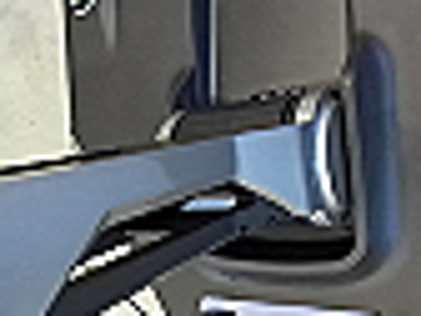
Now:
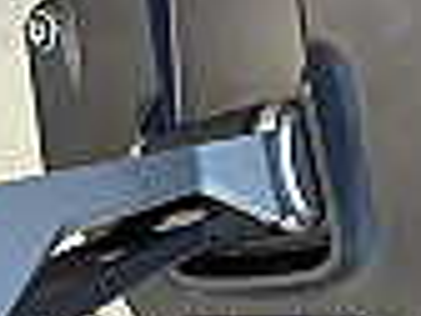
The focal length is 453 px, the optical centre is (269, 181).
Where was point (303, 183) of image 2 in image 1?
[335, 177]
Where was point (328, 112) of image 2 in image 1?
[367, 106]
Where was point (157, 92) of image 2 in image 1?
[193, 67]
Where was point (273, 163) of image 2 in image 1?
[307, 154]
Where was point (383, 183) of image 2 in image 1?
[416, 183]
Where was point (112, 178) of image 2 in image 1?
[149, 168]
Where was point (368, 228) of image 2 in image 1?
[395, 227]
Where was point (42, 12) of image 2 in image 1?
out of view
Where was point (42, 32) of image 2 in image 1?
out of view
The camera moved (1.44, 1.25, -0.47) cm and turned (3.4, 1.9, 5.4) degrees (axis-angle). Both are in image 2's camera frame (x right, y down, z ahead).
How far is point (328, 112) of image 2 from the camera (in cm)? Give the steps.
Match in image 1: (367, 106)
Lens distortion: small
Without the rotation = (367, 106) rotated by (-3.4, -1.9, -5.4) degrees = (345, 126)
Shift in x = 345 - 328 = 17 px
Pixels from centre = 345 - 269 = 76 px
Depth = (focal length * move right - pixels from centre * move ahead) / shift = (453 * 1.44 - 76 * (-0.47)) / 17 = (652.32 - (-35.72)) / 17 = 688.04 / 17 = 40.5 cm
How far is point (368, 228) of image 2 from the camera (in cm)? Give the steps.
Match in image 1: (395, 227)
Lens distortion: small
Without the rotation = (395, 227) rotated by (-3.4, -1.9, -5.4) degrees = (385, 242)
Shift in x = 385 - 368 = 17 px
Pixels from centre = 385 - 269 = 116 px
Depth = (focal length * move right - pixels from centre * move ahead) / shift = (453 * 1.44 - 116 * (-0.47)) / 17 = (652.32 - (-54.52)) / 17 = 706.84 / 17 = 41.6 cm
